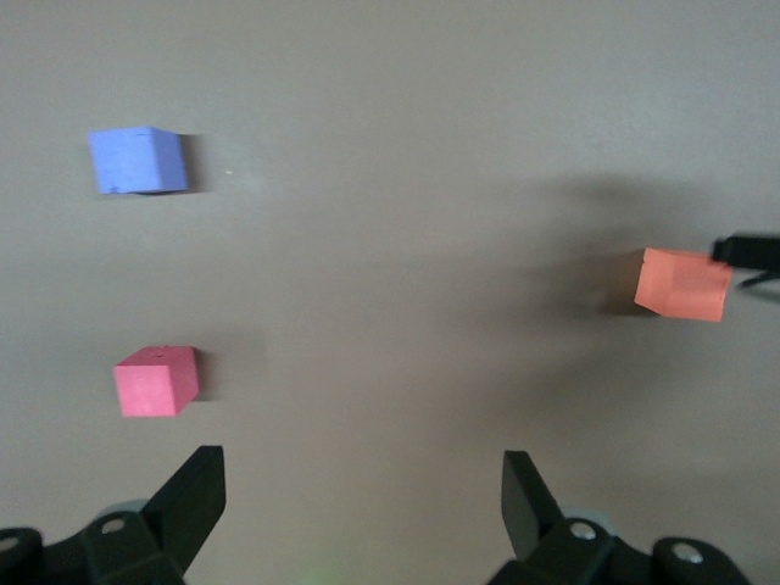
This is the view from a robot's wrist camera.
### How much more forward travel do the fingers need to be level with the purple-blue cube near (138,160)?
30.3 cm

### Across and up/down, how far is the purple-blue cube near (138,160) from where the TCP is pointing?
23.6 cm to the left, 16.9 cm up

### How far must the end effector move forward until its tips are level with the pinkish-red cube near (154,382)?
33.4 cm

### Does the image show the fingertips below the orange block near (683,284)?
yes

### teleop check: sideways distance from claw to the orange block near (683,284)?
29.6 cm to the right

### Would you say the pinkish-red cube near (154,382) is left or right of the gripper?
left

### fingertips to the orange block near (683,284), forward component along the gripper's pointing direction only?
30.5 cm

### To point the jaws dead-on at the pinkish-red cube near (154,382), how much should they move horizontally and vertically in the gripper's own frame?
24.7 cm to the left, 5.8 cm down

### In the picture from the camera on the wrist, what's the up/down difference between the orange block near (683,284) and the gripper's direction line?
4.9 cm up

